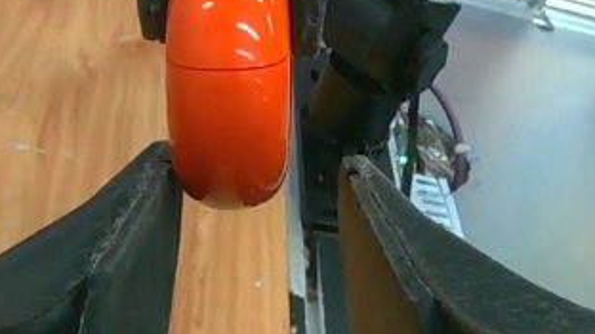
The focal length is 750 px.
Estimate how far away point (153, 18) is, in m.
0.13
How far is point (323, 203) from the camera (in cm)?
50.2
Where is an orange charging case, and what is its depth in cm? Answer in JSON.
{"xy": [229, 6], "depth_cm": 11.4}
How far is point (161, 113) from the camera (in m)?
0.54
